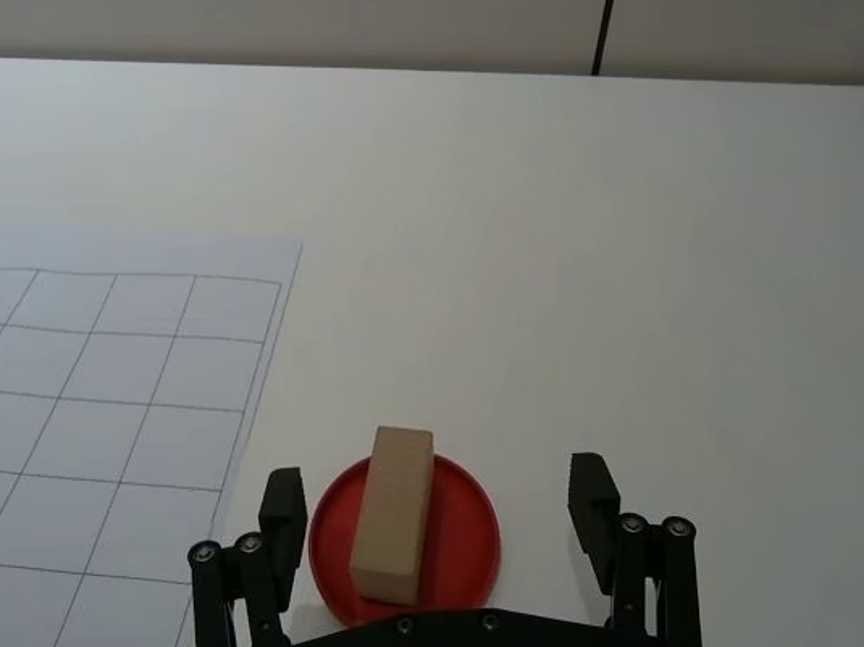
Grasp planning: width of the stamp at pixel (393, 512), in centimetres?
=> 2.1 cm
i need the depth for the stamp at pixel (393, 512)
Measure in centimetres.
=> Roughly 19.6 cm.
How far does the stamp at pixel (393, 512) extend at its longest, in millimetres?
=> Roughly 54 mm.
